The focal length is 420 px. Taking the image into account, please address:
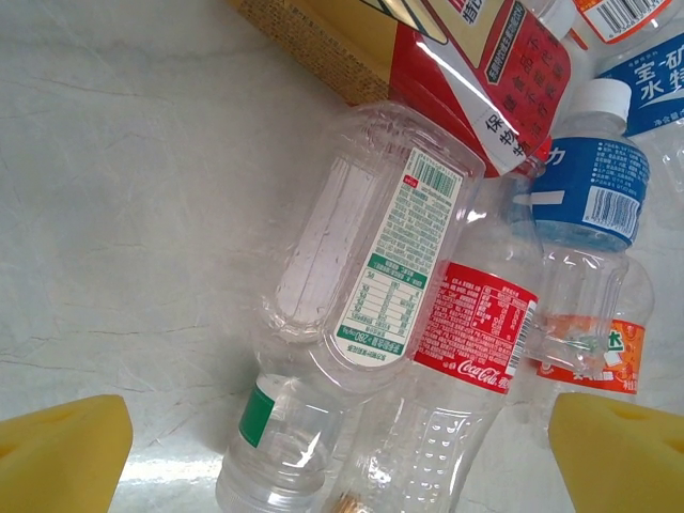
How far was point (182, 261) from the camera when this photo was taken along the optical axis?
170mm

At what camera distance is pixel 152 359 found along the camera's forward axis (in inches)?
6.59

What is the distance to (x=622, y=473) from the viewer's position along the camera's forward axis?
2.82 inches

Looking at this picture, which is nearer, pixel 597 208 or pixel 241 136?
pixel 241 136

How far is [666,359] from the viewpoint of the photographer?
37.8 centimetres

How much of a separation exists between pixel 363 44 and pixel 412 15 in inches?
0.70

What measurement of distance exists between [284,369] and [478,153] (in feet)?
0.377

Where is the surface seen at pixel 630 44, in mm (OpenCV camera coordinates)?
(167, -122, 236)

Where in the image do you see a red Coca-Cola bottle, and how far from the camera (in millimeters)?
(470, 331), 175 millimeters

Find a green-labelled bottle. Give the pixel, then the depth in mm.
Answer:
(369, 261), 142 mm

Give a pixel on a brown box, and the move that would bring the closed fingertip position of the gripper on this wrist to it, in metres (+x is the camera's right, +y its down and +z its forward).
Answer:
(309, 48), offset (-0.010, -0.111, 0.059)

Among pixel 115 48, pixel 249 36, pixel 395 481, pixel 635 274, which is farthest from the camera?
pixel 635 274

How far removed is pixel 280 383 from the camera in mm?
150

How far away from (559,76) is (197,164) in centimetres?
15.3

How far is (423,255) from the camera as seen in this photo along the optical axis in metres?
0.152

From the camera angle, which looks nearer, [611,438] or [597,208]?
[611,438]

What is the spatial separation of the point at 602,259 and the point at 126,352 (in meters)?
0.227

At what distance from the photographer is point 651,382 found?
1.207 feet

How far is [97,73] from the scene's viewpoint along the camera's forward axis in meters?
0.149

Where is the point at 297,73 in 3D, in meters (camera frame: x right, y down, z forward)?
(-0.017, -0.082, 0.185)
